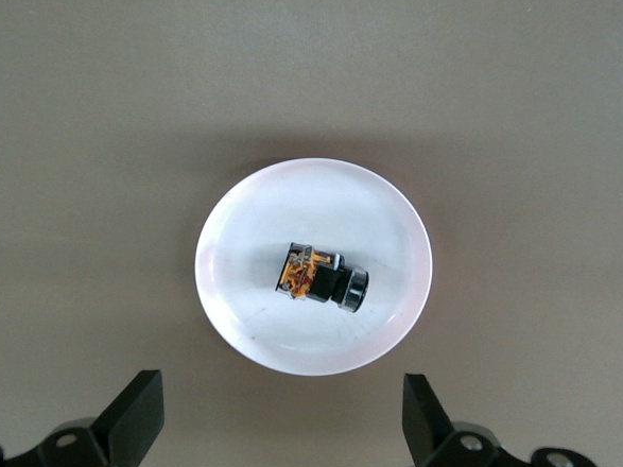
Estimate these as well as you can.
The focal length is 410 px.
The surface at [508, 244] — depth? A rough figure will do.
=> Depth: 0.33 m.
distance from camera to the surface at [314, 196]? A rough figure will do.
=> Its depth is about 0.32 m.
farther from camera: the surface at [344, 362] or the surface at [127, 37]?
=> That's the surface at [344, 362].
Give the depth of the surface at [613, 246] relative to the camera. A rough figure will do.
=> Somewhere near 0.33 m.
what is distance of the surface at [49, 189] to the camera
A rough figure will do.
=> About 0.32 m.
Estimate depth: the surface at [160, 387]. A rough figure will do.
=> About 0.15 m from the camera.
